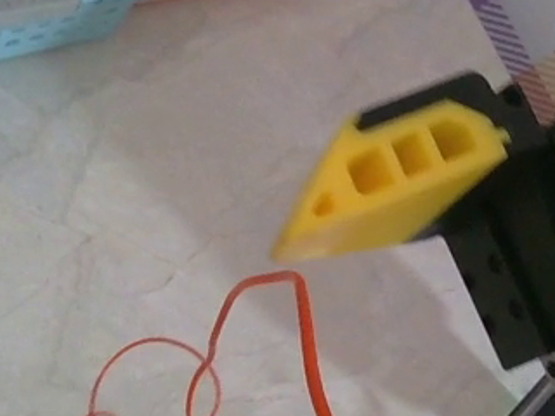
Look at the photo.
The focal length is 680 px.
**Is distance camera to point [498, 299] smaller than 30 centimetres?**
yes

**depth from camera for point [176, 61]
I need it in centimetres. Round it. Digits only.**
50

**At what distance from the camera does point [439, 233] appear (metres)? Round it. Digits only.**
0.22

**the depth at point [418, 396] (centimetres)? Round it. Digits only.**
50

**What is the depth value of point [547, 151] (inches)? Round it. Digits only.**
7

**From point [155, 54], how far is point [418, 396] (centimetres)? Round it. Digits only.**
31

